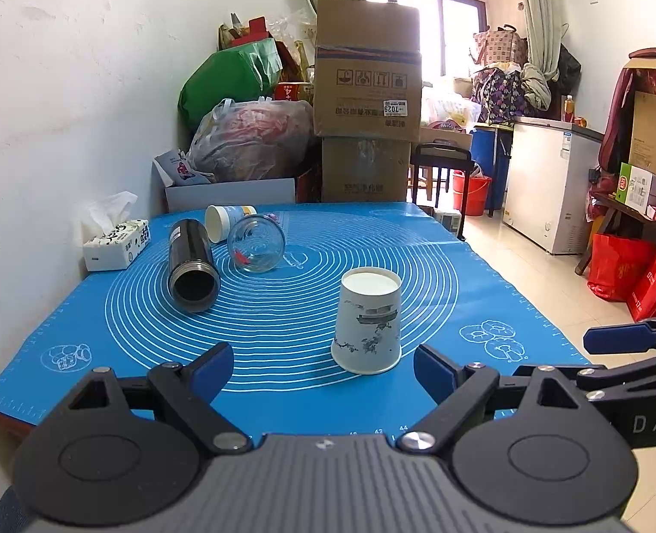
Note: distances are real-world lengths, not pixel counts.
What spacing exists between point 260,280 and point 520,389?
0.385 m

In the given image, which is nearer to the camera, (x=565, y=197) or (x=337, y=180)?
(x=337, y=180)

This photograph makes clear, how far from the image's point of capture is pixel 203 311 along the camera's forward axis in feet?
1.190

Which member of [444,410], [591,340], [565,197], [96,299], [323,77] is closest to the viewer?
[444,410]

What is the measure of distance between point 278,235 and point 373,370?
0.856 feet

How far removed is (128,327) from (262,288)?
18.2 cm

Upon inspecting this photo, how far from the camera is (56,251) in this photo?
374mm

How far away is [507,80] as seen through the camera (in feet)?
5.861

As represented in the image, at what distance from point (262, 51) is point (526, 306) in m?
1.056

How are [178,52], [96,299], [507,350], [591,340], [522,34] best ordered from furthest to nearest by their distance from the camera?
[522,34] > [178,52] > [96,299] > [507,350] > [591,340]

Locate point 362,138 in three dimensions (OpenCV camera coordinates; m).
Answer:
(0.092, -0.336, 0.795)

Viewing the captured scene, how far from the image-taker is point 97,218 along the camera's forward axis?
0.452m

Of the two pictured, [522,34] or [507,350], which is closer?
[507,350]

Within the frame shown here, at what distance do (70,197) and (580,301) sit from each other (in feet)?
5.967

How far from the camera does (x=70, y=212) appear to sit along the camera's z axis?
41.1 centimetres

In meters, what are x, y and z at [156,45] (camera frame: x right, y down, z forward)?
(-0.471, -0.611, 0.632)

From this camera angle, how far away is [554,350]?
0.279 m

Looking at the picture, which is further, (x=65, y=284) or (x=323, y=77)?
(x=323, y=77)

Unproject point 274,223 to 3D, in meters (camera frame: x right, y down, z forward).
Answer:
(-0.076, -0.061, 0.451)

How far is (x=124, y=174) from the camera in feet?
1.948

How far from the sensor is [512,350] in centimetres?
28.9

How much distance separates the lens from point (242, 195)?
0.785 meters

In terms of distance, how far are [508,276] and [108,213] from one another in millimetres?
1599
